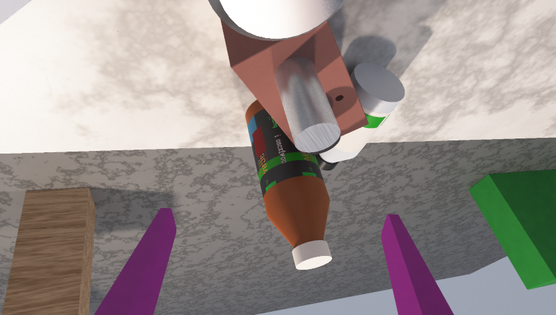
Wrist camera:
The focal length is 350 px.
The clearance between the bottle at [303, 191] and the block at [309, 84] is 0.2 in.
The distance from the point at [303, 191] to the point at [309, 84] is 4.4 in.
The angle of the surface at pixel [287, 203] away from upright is 26 degrees.
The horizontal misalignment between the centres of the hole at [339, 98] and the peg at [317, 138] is 1.8 in.
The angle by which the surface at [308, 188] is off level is 90 degrees.
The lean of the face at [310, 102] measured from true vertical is 0 degrees.
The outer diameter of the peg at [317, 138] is 1.0 in.
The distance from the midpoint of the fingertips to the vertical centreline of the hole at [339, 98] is 3.1 in.
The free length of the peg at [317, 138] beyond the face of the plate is 2.1 in.
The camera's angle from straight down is 57 degrees.
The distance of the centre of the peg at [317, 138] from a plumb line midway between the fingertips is 1.4 in.
